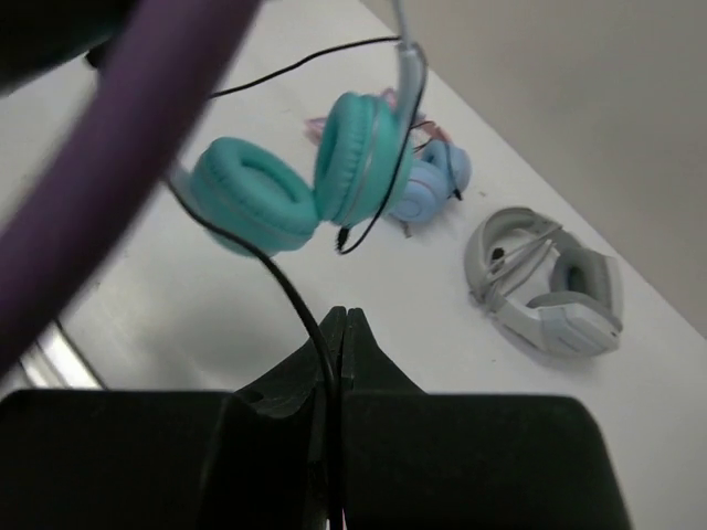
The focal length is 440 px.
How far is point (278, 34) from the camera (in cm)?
68.7
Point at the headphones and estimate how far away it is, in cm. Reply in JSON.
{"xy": [572, 320], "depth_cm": 49.7}
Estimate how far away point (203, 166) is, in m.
0.27
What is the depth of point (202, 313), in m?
0.44
